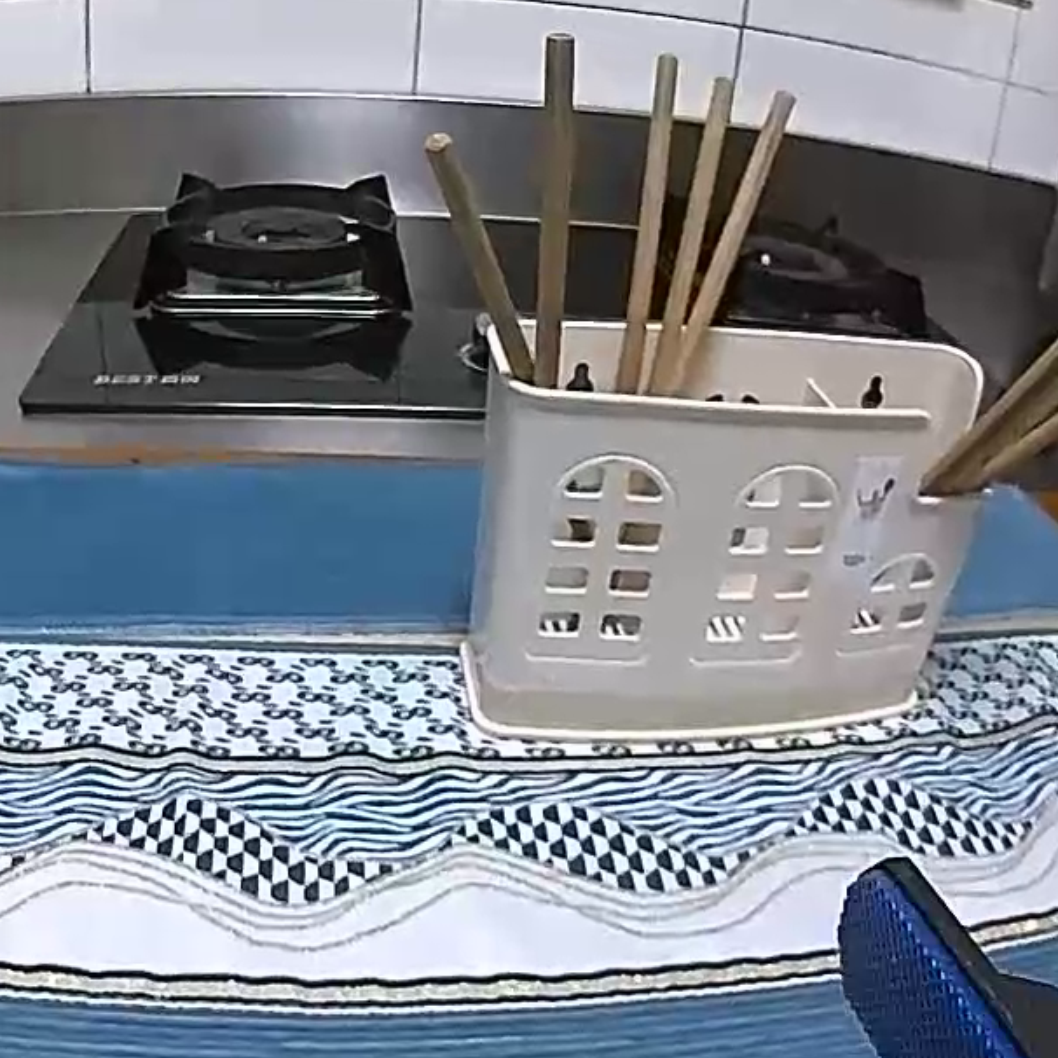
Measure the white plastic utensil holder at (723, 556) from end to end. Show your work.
True size ≈ 15.5 cm
Edges: (713, 733), (734, 329)
Apparent size = √((734 − 713)² + (733 − 329)²) = 405 px
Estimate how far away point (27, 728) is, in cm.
39.4
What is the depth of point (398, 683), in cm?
43.0
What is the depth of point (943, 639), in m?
0.469
